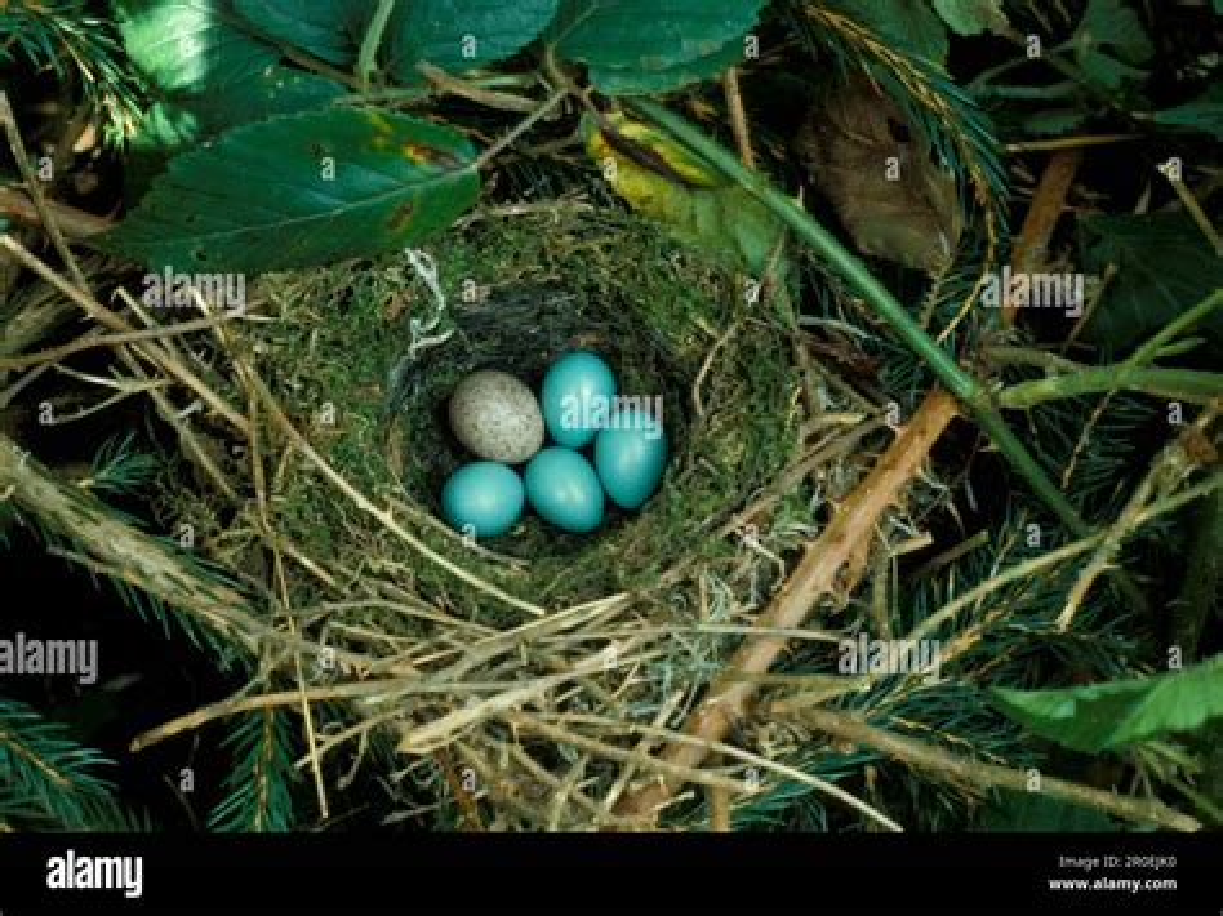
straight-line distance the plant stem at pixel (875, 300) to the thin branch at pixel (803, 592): 5.3 cm.
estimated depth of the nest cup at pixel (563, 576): 51.2 cm.
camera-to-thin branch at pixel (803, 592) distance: 49.8 cm.
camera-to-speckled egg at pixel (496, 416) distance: 54.4 cm.
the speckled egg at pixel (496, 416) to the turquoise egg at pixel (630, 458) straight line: 2.9 cm.
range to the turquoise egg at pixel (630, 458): 53.6 cm.
